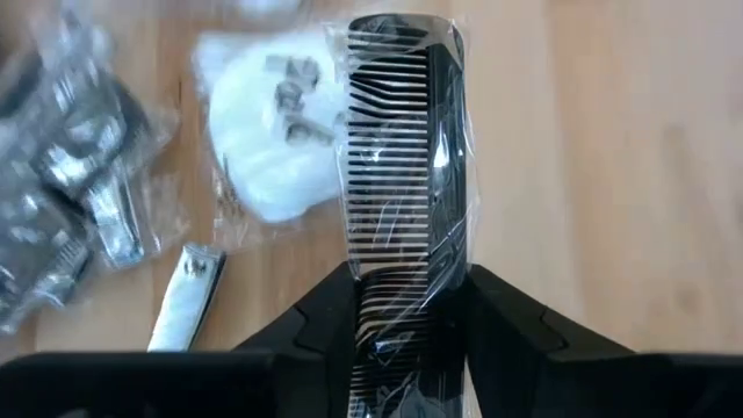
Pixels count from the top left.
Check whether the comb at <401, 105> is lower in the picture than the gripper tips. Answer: no
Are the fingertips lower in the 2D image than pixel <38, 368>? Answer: no
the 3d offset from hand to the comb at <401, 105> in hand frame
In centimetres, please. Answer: 0.3 cm to the left, 4.8 cm up, 0.3 cm back
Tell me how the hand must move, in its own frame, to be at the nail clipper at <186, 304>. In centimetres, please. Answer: 8.0 cm to the left, 2.7 cm down, 2.4 cm forward
